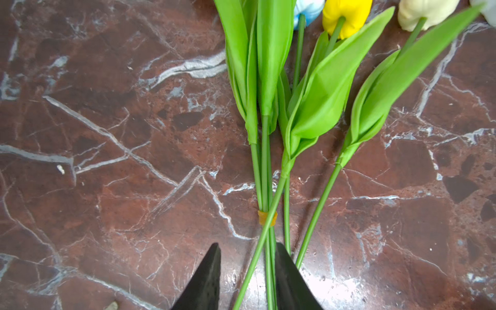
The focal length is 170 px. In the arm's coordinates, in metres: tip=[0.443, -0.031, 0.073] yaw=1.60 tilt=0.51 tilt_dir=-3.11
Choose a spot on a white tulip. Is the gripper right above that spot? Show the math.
White tulip: at (434, 10)
Spot straight below the gripper: (245, 217)
Offset right in the picture ≈ 0.151 m
Offset up in the picture ≈ 0.160 m
Picture right, in the arm's axes = (cos(yaw), sin(yaw)) = (cos(1.60), sin(1.60)) = (-0.029, 1.000)
Picture up, in the arm's axes = (-sin(yaw), cos(yaw)) = (-1.000, -0.029)
Move = offset right × picture right + offset up × picture up = 0.151 × (-0.029, 1.000) + 0.160 × (-1.000, -0.029) = (-0.164, 0.146) m
Goal = tip + move = (0.443, -0.031) + (-0.164, 0.146) = (0.279, 0.115) m
Distance to move = √((-0.164)² + 0.146²) = 0.220 m
Lined up (within 0.02 m)? 0.220 ≥ 0.02, so no
